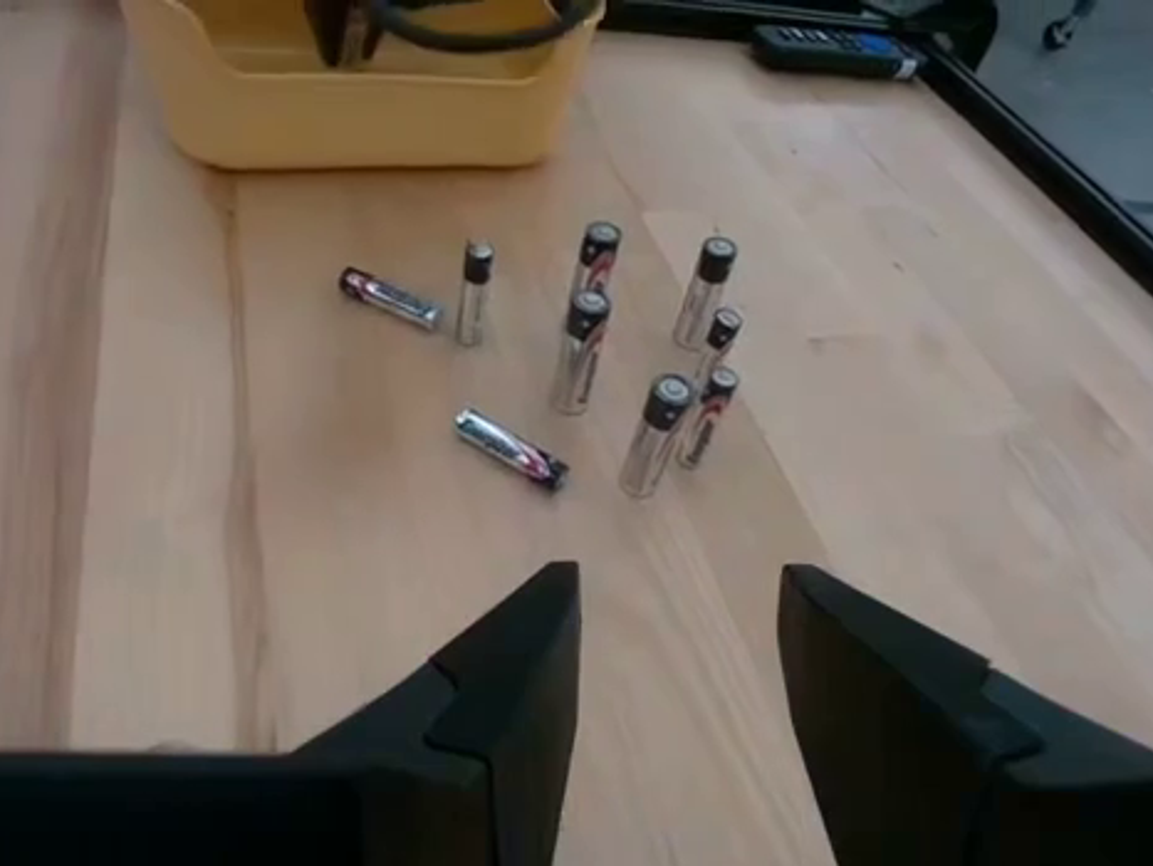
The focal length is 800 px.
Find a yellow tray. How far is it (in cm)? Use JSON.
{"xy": [436, 110], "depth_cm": 35.7}
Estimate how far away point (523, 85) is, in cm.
36.0
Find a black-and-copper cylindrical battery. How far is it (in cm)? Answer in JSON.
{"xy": [590, 305], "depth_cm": 27.0}
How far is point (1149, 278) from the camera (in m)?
0.463
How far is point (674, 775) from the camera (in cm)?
22.2
